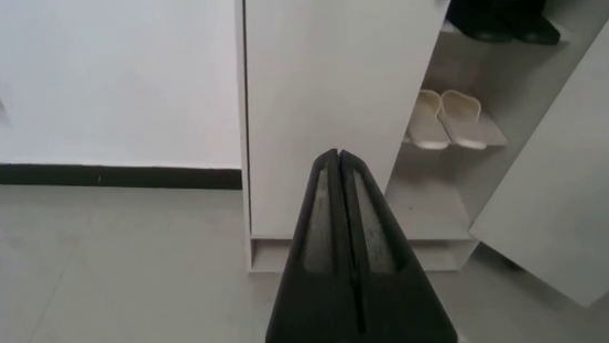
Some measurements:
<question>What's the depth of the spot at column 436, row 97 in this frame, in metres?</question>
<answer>Roughly 0.725 m from the viewpoint.</answer>
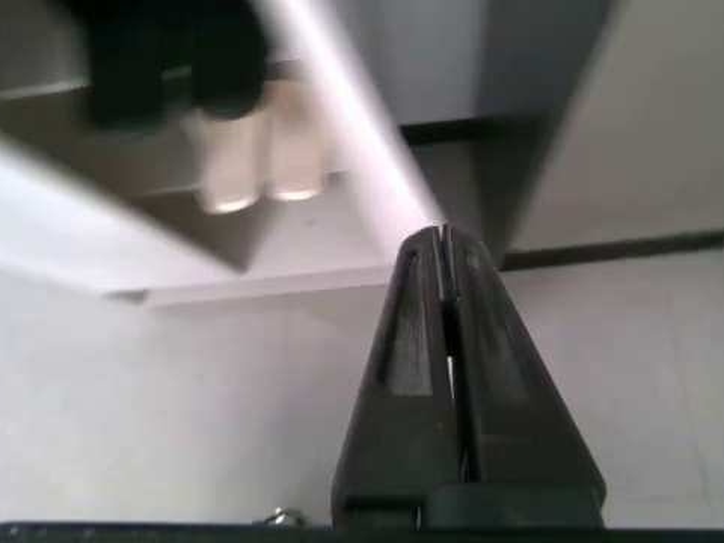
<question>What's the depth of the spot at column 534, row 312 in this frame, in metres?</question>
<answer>Roughly 0.920 m from the viewpoint.</answer>
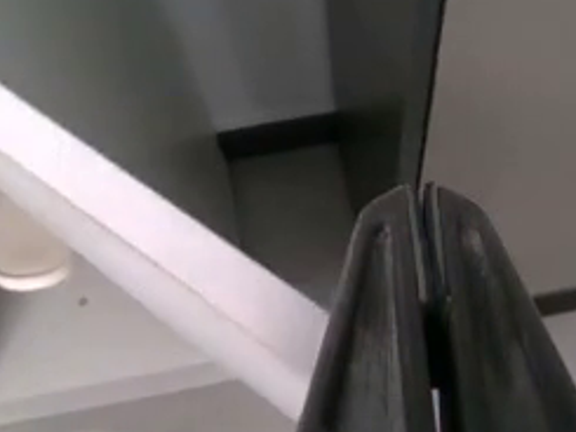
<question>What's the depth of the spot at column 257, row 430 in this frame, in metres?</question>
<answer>Roughly 0.931 m from the viewpoint.</answer>
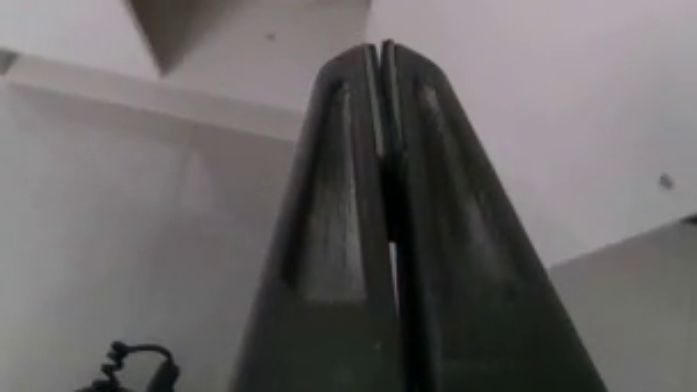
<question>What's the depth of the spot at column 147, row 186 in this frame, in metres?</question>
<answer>Roughly 1.062 m from the viewpoint.</answer>
